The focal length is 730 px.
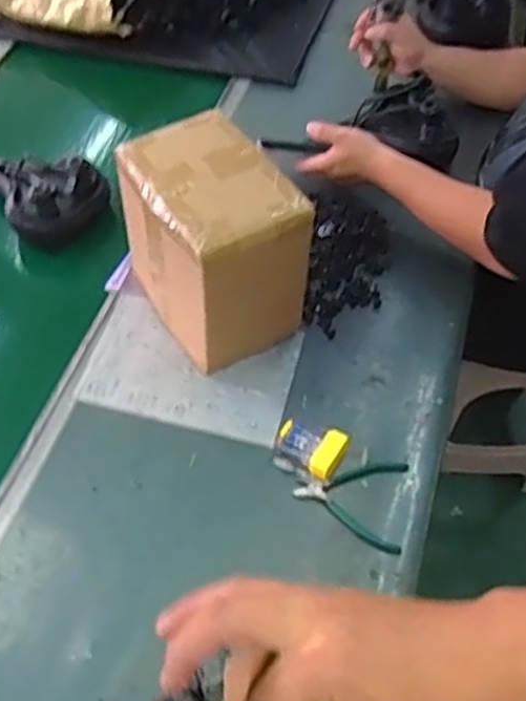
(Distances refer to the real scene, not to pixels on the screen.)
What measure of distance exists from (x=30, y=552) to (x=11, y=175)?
0.67 metres

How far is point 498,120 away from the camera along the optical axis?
56.08 inches

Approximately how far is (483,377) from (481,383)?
0.02 metres

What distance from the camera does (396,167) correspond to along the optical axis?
46.25 inches

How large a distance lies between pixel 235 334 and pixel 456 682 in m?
0.69

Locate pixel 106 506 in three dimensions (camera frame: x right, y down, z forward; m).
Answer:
(-0.204, 0.203, 0.924)

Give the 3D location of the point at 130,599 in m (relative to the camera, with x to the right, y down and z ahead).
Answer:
(-0.160, 0.300, 0.854)

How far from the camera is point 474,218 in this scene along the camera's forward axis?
1106 mm

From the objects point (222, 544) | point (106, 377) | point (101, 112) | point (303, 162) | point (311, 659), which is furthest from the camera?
point (101, 112)

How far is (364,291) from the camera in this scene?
3.819 feet

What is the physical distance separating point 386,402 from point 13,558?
53.7 cm

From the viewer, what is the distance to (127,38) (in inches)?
60.21

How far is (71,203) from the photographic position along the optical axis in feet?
3.96

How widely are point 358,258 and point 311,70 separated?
503mm

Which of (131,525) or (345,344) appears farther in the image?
(345,344)

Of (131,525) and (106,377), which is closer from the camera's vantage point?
(131,525)

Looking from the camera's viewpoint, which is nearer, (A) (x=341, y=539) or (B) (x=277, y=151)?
(A) (x=341, y=539)

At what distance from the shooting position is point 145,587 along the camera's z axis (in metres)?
0.86

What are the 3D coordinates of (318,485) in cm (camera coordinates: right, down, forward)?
(6.9, 17.5, 94.7)

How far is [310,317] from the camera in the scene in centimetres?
112.1

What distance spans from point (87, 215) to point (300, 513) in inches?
25.62

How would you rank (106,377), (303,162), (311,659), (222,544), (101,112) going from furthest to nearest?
(101,112)
(303,162)
(106,377)
(222,544)
(311,659)

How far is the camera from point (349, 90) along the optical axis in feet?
4.85
